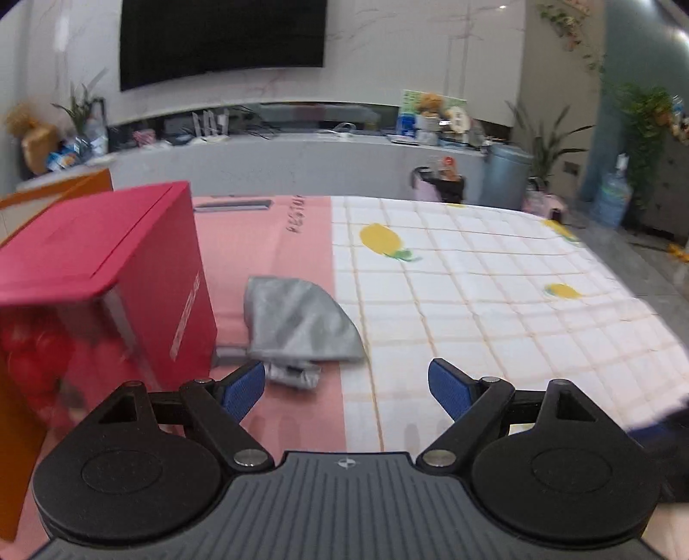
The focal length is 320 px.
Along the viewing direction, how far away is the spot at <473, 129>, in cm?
159.6 centimeters
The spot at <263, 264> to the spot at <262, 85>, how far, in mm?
1575 millimeters
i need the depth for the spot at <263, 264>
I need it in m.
0.353 meters
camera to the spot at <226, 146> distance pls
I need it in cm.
142.2 centimeters
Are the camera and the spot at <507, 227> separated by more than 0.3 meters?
yes
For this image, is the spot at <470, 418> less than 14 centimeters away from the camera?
yes
